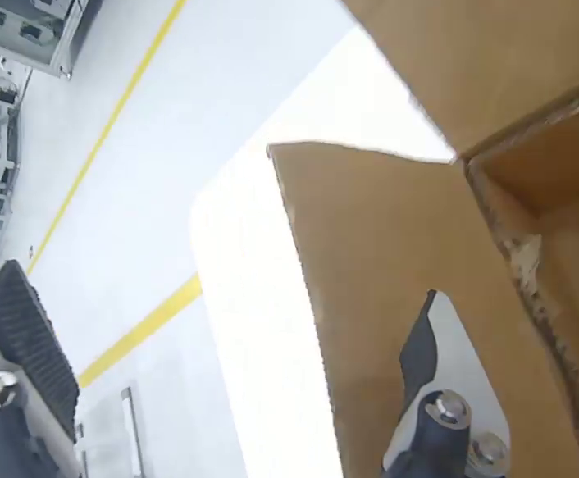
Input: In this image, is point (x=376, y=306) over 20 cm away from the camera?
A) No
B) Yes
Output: A
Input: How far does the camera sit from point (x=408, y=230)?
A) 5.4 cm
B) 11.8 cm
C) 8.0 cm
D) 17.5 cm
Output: D
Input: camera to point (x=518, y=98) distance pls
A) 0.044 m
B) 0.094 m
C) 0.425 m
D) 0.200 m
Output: D
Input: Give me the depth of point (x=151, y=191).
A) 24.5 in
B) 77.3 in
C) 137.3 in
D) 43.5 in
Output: B
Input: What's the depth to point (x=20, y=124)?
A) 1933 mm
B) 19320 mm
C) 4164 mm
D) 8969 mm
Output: C
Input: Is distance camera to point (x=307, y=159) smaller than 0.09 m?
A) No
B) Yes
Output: A
